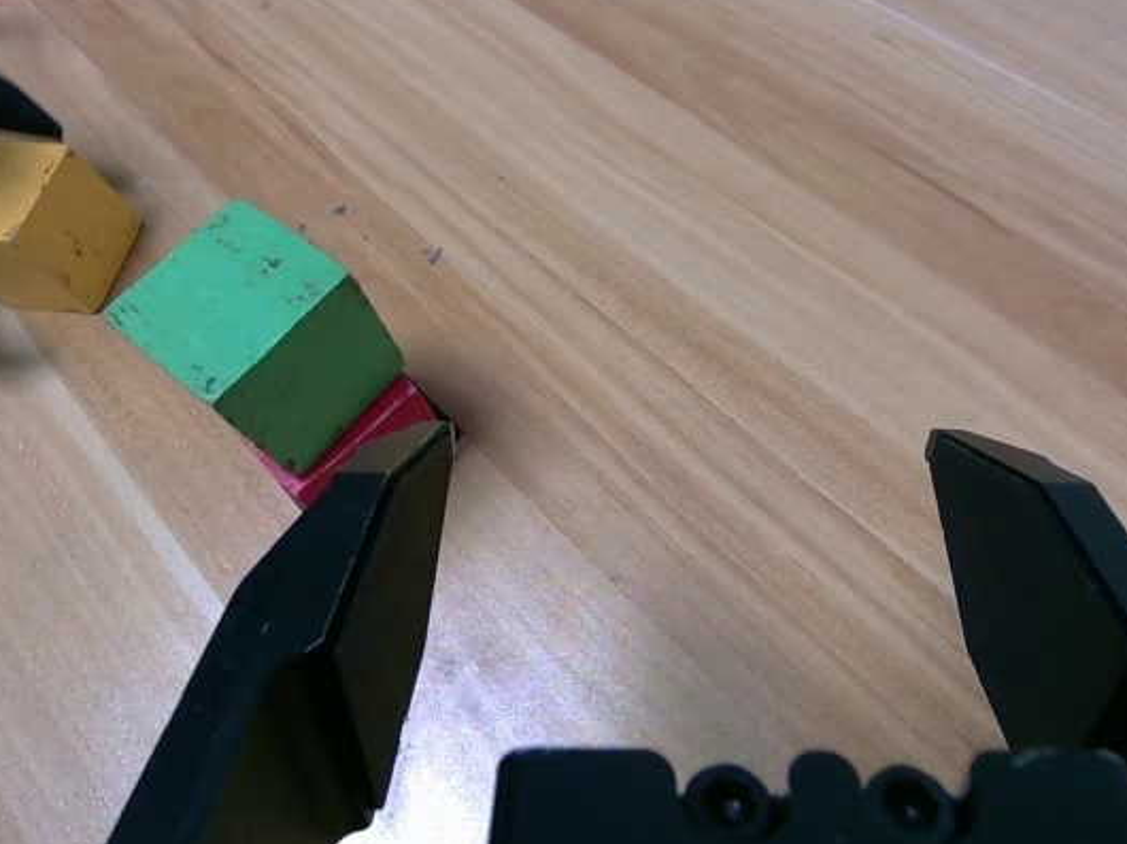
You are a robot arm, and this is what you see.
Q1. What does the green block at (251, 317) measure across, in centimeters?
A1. 5.3 cm.

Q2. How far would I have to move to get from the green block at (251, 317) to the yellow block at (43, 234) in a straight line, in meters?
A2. 0.135 m.

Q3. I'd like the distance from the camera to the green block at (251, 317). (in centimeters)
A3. 17.3 cm.

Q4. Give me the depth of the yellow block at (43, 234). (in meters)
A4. 0.256 m.

